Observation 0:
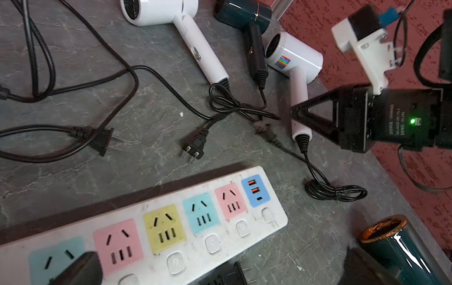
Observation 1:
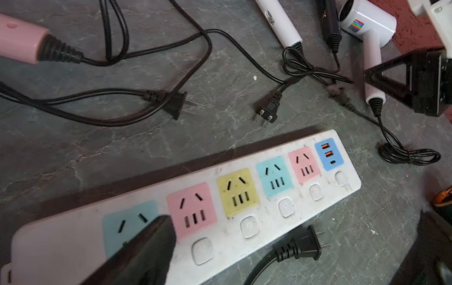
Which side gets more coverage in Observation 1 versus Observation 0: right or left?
left

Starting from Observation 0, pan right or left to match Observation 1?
left

